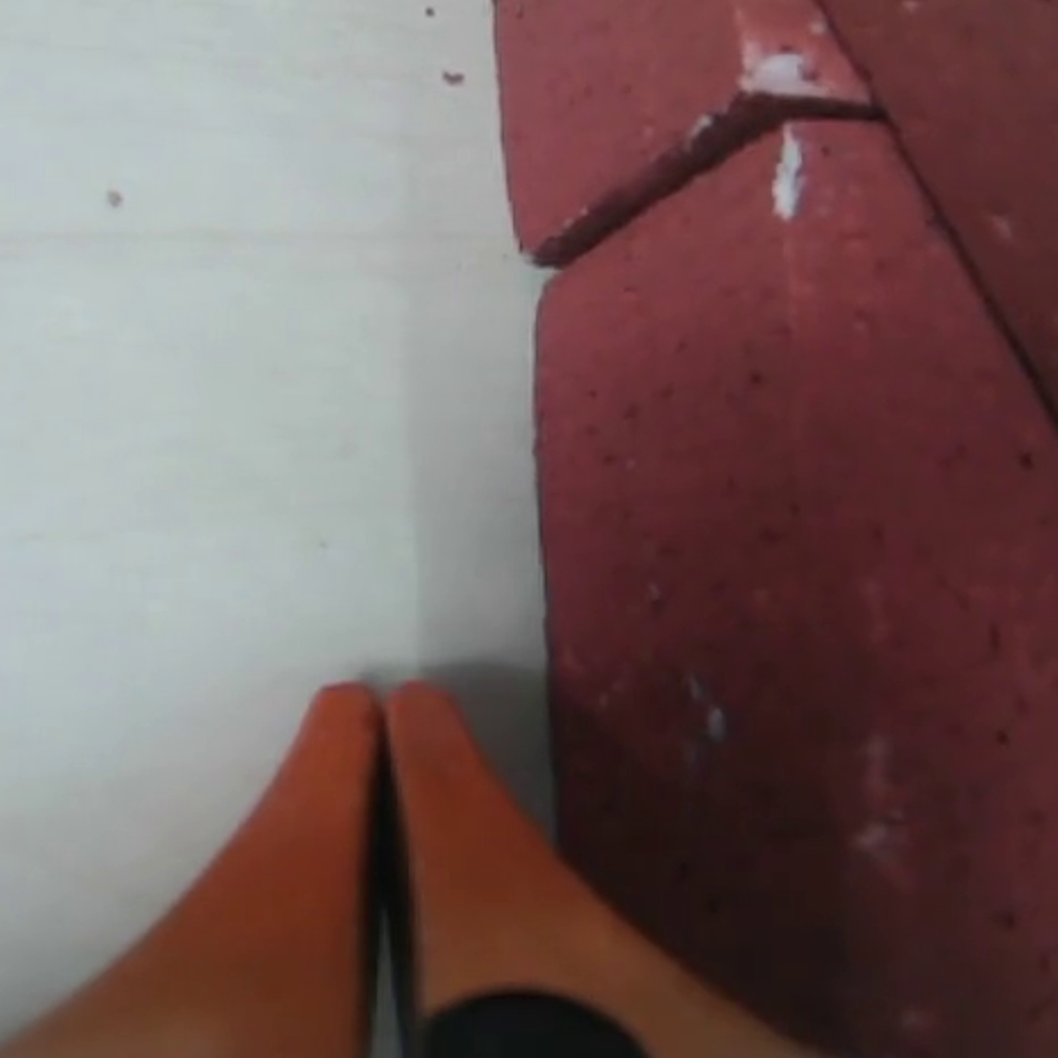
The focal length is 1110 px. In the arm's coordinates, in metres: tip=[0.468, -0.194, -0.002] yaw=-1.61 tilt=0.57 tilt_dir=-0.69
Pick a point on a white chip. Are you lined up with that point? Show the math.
White chip: at (788, 173)
Spot straight below the gripper: (348, 758)
Gap right in the image ≈ 0.025 m
Gap up in the image ≈ 0.057 m
Image right, in the arm's axes = (cos(yaw), sin(yaw)) = (cos(-1.61), sin(-1.61)) = (-0.039, -0.999)
Image up, in the arm's axes = (-sin(yaw), cos(yaw)) = (0.999, -0.039)
Move = gap right × image right + gap up × image up = 0.025 × (-0.039, -0.999) + 0.057 × (0.999, -0.039) = (0.056, -0.027) m
New position = tip + move = (0.468, -0.194) + (0.056, -0.027) = (0.524, -0.221) m
Distance to move = √(0.056² + (-0.027)²) = 0.062 m
Lined up (within 0.02 m)? 0.062 ≥ 0.02, so no
